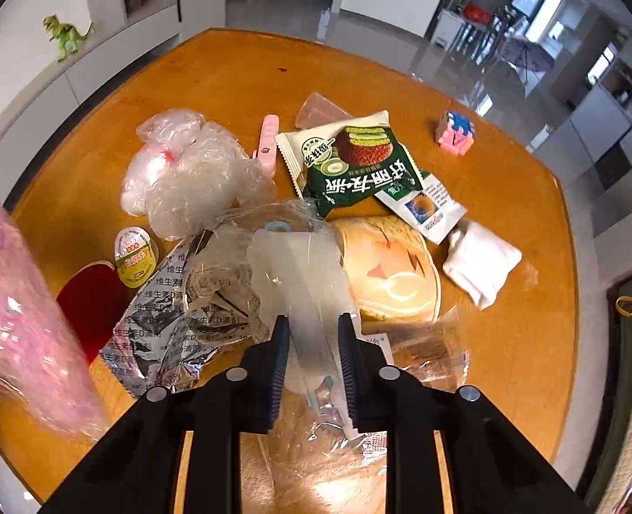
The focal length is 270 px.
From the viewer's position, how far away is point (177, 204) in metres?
0.16

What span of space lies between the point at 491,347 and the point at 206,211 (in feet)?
0.85

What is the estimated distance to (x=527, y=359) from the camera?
194 mm

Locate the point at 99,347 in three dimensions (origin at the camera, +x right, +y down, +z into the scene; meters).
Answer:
(-0.158, 0.066, 0.139)

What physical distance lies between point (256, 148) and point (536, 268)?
1.108 feet

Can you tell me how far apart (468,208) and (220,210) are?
238mm

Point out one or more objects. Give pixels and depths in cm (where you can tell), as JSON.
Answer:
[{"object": "crumpled bag", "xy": [188, 178], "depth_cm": 16.5}, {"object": "clear wrapper", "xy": [301, 269]}, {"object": "puzzle cube", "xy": [455, 134], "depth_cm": 25.7}, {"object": "green snack packet", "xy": [353, 160], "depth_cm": 20.0}, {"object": "pink bag", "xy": [14, 312]}, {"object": "worktop", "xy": [227, 78], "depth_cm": 26.9}]

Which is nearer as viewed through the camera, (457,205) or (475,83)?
(457,205)

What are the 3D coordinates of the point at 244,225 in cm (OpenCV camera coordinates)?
(-4.4, -2.0, 15.9)

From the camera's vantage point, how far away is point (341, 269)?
12.7 centimetres

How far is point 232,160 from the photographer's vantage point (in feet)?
0.59

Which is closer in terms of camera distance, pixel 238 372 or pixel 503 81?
pixel 238 372

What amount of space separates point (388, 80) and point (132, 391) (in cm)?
45.8

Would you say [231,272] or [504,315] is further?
[504,315]

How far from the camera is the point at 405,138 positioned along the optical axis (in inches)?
10.54

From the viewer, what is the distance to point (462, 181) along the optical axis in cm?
26.0

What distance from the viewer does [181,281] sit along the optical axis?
0.517 ft

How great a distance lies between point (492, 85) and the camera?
5.395 feet
